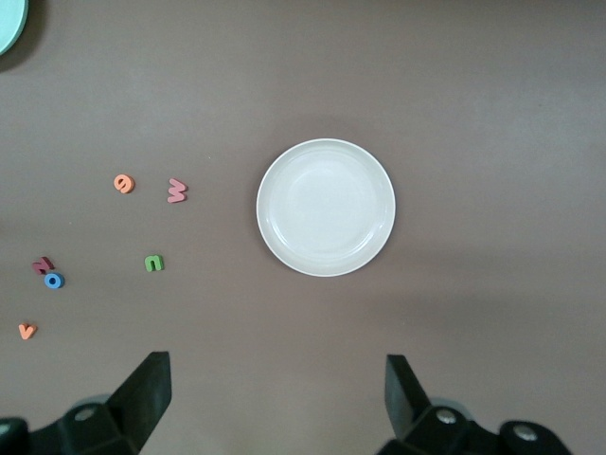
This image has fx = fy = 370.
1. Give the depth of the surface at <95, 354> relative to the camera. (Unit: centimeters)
approx. 59.7 cm
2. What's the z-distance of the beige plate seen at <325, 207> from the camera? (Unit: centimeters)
approx. 54.3 cm
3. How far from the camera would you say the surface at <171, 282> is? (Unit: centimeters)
approx. 57.3 cm
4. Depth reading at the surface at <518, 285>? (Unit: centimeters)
approx. 56.3 cm
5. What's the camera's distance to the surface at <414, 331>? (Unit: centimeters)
approx. 57.9 cm
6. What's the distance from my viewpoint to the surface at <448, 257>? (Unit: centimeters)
approx. 55.7 cm
